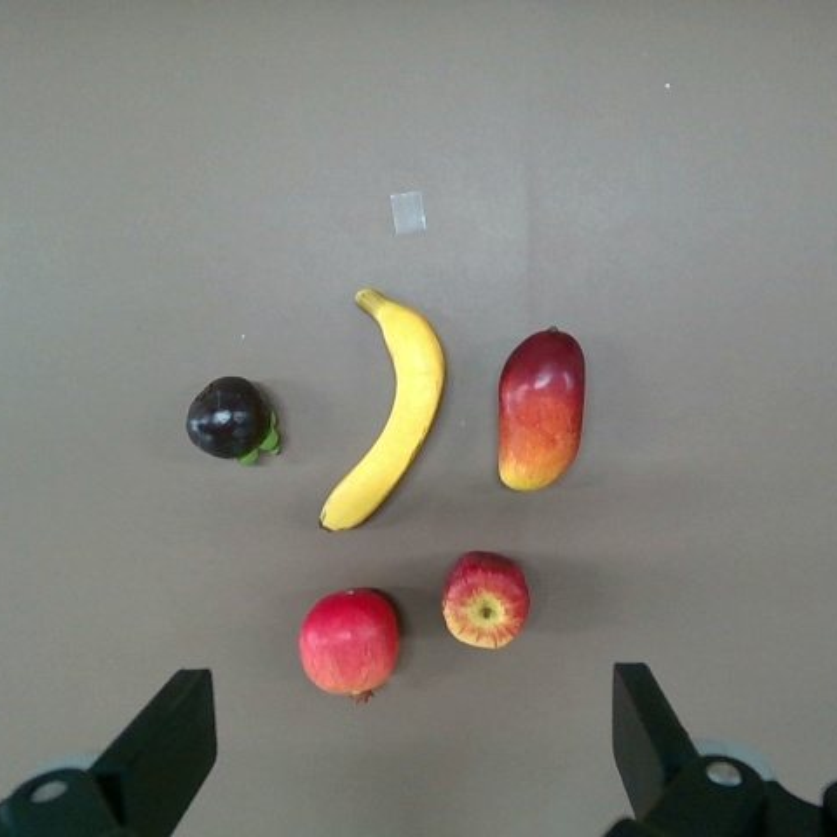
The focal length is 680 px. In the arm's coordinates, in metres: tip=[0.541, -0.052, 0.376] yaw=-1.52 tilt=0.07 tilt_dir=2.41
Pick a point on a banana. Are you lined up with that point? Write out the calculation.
Banana: pixel (414, 347)
Where the gripper would land: (472, 437)
Error right in the image: about -0.041 m
Error up in the image: about 0.073 m
Image right, in the arm's axes = (cos(yaw), sin(yaw)) = (cos(-1.52), sin(-1.52)) = (0.051, -0.999)
Image up, in the arm's axes = (-sin(yaw), cos(yaw)) = (0.999, 0.051)
Move = error right * image right + error up * image up = -0.041 * (0.051, -0.999) + 0.073 * (0.999, 0.051) = (0.071, 0.045) m
Target = tip + move = (0.541, -0.052) + (0.071, 0.045) = (0.612, -0.007) m
Distance to move = sqrt(0.071^2 + 0.045^2) = 0.084 m
Lined up (within 0.02 m)? 0.084 >= 0.02, so no
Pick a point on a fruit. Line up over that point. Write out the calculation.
Fruit: pixel (543, 384)
Where the gripper would land: (472, 437)
Error right in the image: about 0.052 m
Error up in the image: about 0.046 m
Image right, in the arm's axes = (cos(yaw), sin(yaw)) = (cos(-1.52), sin(-1.52)) = (0.051, -0.999)
Image up, in the arm's axes = (-sin(yaw), cos(yaw)) = (0.999, 0.051)
Move = error right * image right + error up * image up = 0.052 * (0.051, -0.999) + 0.046 * (0.999, 0.051) = (0.049, -0.050) m
Target = tip + move = (0.541, -0.052) + (0.049, -0.050) = (0.590, -0.102) m
Distance to move = sqrt(0.049^2 + (-0.050)^2) = 0.070 m
Lined up already (within 0.02 m)? 0.070 >= 0.02, so no
